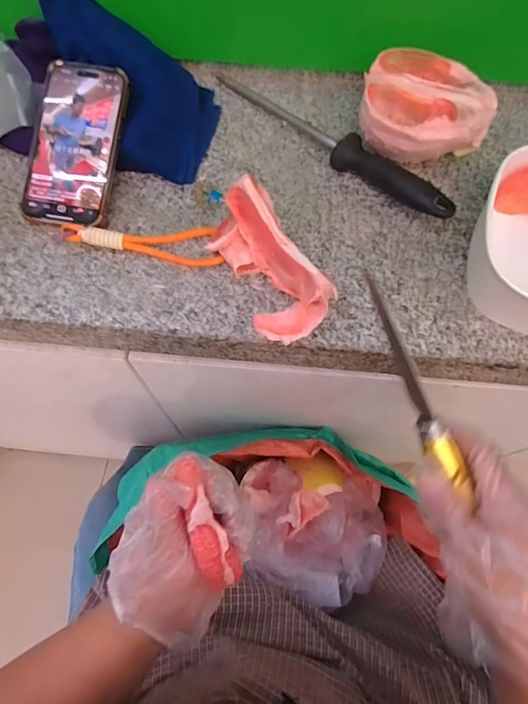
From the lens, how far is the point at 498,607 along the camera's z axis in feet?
0.80

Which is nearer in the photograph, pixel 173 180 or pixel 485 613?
pixel 485 613

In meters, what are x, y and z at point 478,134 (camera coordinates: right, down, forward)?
(0.192, -0.195, 0.369)

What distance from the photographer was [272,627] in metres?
0.46

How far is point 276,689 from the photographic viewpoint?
1.187 feet

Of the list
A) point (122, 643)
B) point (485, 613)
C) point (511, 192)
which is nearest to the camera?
point (485, 613)

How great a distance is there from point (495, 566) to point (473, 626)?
4.5 cm

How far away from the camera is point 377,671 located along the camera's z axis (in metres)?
0.43

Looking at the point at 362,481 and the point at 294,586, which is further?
the point at 362,481

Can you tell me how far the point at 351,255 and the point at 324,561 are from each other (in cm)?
42.8

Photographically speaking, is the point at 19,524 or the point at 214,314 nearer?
the point at 214,314

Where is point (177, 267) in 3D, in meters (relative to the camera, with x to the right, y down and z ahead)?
(-0.075, -0.073, 0.356)

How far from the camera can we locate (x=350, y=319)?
1.112 ft

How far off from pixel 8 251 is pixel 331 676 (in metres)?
0.52

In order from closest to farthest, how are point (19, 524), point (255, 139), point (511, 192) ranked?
point (511, 192)
point (255, 139)
point (19, 524)

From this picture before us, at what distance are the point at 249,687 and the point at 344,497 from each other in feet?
0.93

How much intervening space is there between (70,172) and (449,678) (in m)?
0.63

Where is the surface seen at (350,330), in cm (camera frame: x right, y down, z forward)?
(7.1, -1.8, 33.5)

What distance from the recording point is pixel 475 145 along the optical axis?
379mm

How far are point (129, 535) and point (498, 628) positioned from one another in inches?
9.00

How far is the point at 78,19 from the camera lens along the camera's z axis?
1.239 ft

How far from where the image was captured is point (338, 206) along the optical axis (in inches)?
15.19

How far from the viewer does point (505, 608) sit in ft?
0.79
